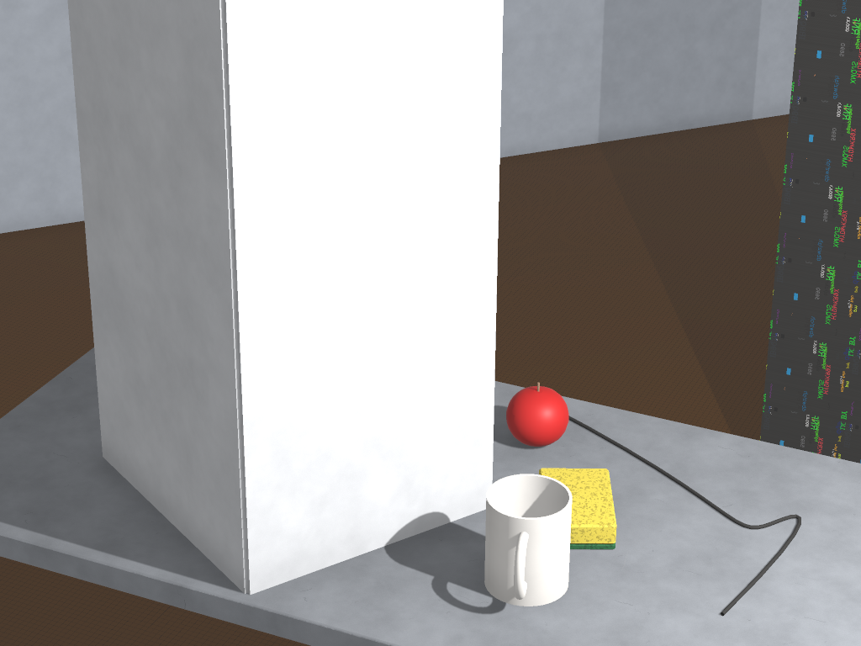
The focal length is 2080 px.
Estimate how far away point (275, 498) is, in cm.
201.0
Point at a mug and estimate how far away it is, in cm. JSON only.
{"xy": [527, 539], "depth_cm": 197.8}
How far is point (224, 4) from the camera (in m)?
1.77
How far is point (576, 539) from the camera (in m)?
2.11
